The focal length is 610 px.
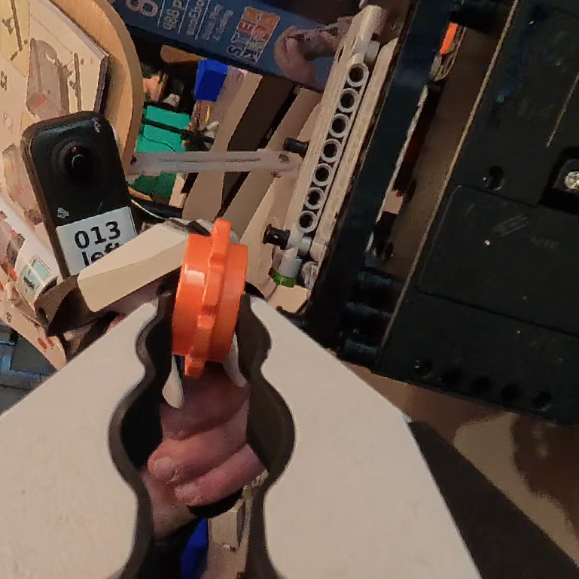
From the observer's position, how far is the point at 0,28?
1.346 feet

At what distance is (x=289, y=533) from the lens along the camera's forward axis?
0.241ft

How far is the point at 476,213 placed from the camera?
5.82 inches

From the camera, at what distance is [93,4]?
0.362 m

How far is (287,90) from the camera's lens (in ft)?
2.062

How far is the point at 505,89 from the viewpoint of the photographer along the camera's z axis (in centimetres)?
14.2

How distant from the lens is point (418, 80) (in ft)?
0.484

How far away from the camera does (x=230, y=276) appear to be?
0.453ft
